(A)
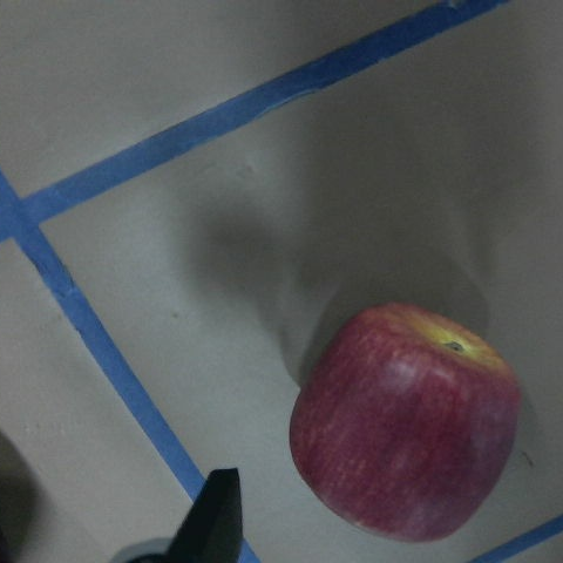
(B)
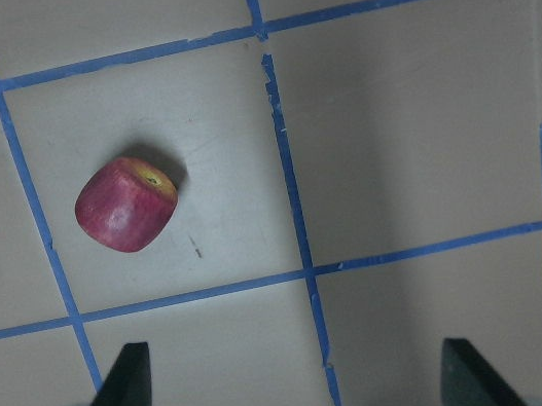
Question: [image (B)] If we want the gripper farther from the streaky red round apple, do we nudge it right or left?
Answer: right

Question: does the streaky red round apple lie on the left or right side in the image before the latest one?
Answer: right

